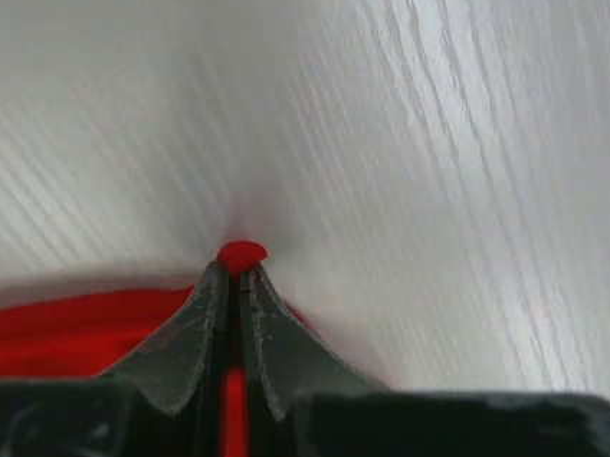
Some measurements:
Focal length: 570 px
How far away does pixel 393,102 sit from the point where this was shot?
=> approximately 13.0 cm
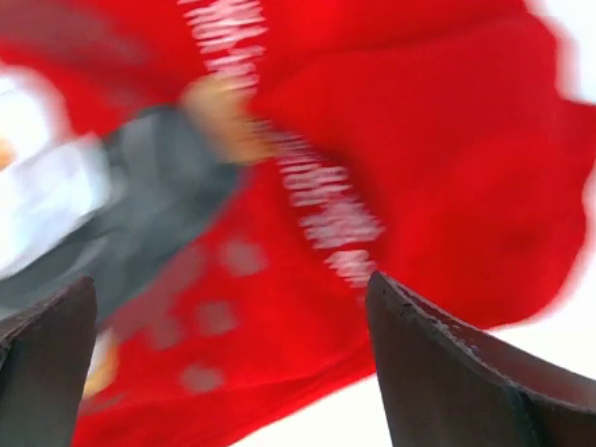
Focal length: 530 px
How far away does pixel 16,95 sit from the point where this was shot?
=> approximately 25.2 cm
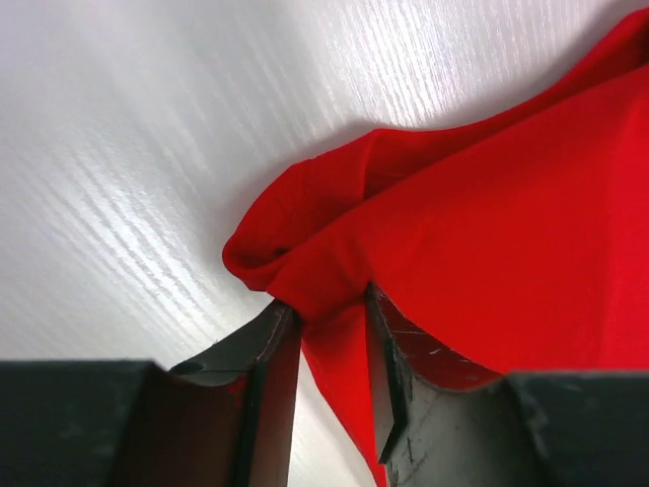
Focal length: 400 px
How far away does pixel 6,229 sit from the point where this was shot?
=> approximately 11.8 cm
